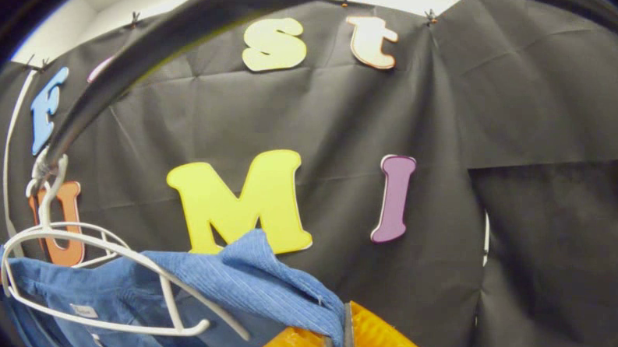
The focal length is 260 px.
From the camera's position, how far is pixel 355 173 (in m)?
0.67

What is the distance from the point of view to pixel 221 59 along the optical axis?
648 mm

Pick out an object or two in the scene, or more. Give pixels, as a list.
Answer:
- garment [210,287]

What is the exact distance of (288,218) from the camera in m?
0.62

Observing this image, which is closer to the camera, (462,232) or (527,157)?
(527,157)

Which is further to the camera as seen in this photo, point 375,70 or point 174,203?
point 375,70

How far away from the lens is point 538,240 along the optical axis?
40.7 centimetres

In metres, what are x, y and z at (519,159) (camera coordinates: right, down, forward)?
(0.539, -0.068, 0.484)

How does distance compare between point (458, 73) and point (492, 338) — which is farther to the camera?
point (458, 73)

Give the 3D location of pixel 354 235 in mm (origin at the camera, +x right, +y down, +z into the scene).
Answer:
(121, 186, 637)

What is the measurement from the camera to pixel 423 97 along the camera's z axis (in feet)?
2.54

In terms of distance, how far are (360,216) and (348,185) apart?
0.10 metres

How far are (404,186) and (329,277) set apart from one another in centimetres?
36.0

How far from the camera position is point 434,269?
2.099 ft

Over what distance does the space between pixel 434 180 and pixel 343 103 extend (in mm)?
377

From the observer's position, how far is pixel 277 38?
27.51 inches

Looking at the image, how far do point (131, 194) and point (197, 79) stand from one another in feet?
1.28

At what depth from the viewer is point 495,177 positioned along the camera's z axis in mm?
569
